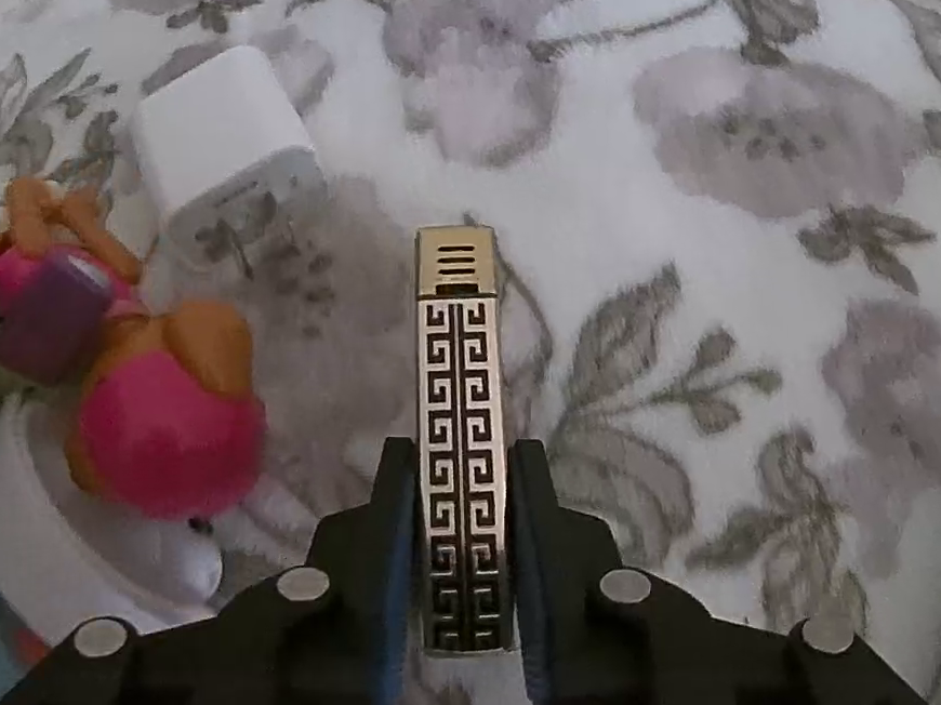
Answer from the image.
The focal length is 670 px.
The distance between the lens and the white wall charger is 5.6 in.
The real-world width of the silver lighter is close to 0.6 in.
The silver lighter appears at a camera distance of 4.5 in.
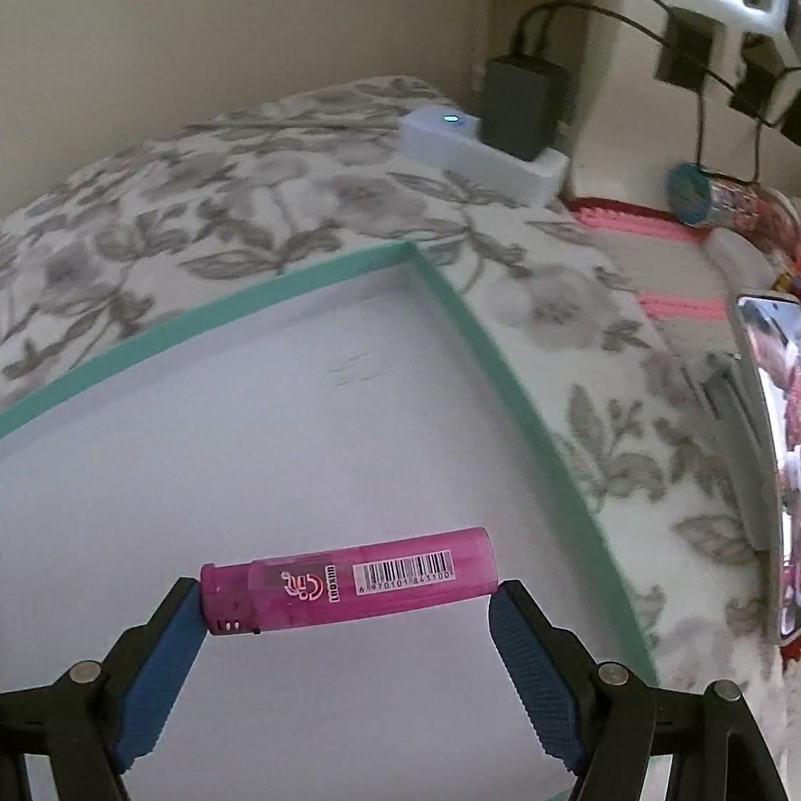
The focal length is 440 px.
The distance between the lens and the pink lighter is 4.3 in.
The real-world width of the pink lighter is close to 0.7 in.
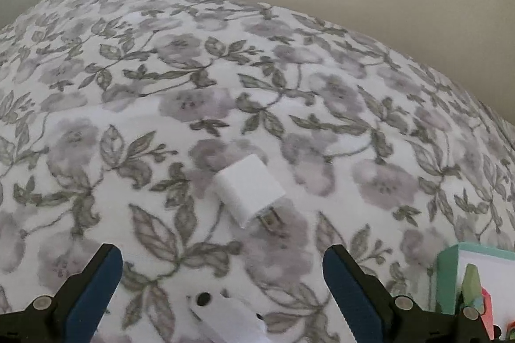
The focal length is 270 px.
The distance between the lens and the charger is 7.7 in.
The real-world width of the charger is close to 1.7 in.
